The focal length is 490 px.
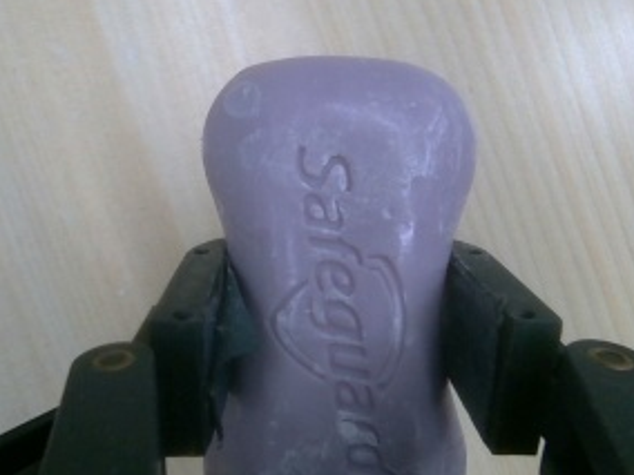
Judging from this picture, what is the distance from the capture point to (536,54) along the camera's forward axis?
0.707 ft

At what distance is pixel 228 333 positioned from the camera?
77 millimetres

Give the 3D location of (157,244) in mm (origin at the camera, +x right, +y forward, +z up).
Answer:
(-55, 165, -2)

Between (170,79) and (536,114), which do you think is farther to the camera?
(536,114)

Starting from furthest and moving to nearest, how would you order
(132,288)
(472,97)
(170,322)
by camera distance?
(472,97) → (132,288) → (170,322)

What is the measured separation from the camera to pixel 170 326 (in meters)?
0.07

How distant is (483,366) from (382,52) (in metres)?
0.15

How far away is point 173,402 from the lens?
68mm

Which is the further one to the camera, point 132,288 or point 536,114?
point 536,114

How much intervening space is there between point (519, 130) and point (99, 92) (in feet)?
0.55

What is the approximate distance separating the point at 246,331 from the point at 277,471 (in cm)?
2.2

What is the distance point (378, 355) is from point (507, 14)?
19.3cm

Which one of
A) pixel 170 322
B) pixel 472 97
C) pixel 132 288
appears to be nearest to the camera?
pixel 170 322

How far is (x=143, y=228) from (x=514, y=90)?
0.531 ft

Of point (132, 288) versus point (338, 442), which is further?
point (132, 288)

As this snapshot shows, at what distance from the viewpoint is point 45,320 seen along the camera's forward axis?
0.504 feet

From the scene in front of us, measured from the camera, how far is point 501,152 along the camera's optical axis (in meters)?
0.21

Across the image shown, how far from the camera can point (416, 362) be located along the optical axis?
77 millimetres

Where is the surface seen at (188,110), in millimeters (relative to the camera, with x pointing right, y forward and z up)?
(-46, 171, 45)

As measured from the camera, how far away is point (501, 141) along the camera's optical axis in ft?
0.68

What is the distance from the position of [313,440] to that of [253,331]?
0.75 inches

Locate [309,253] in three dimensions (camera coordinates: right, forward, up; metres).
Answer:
(-0.001, 0.071, -0.002)

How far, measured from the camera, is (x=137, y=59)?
0.549 ft
